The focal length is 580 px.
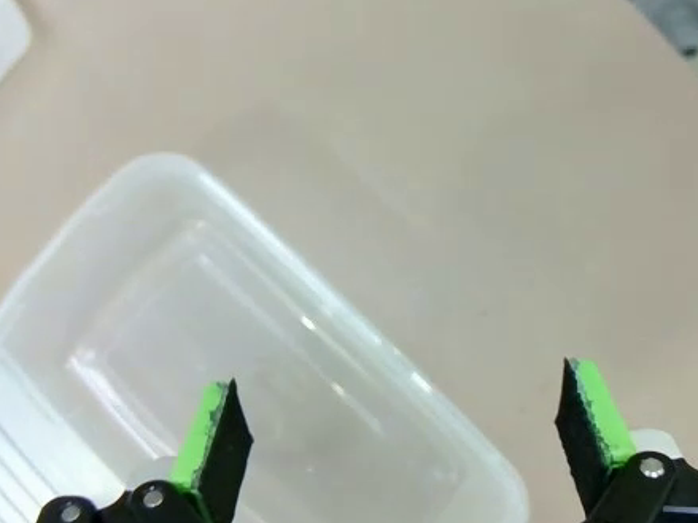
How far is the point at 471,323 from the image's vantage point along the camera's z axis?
420 mm

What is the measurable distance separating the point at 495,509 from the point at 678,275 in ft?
0.798

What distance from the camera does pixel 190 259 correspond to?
41.6cm

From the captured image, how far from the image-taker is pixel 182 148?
1.383 ft

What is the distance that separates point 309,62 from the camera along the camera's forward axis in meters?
0.429

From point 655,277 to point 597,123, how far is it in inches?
5.36

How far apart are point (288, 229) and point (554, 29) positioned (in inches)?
10.90

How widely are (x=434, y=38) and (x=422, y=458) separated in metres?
0.326

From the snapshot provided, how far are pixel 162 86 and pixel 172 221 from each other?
0.108 meters

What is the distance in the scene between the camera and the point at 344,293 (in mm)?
418

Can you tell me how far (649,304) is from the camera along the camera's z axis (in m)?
0.426

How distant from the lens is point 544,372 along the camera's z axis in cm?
41.9

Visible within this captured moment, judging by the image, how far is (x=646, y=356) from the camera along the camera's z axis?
1.386 ft

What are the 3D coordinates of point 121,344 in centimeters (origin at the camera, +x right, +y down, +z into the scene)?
(-17.1, 6.2, 41.0)

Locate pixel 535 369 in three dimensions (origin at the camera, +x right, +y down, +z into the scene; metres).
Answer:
(0.141, 0.083, 0.419)

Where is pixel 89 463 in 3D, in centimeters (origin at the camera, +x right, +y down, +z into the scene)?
(-20.4, 15.8, 40.4)

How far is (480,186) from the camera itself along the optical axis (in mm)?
427

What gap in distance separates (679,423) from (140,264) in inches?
17.89
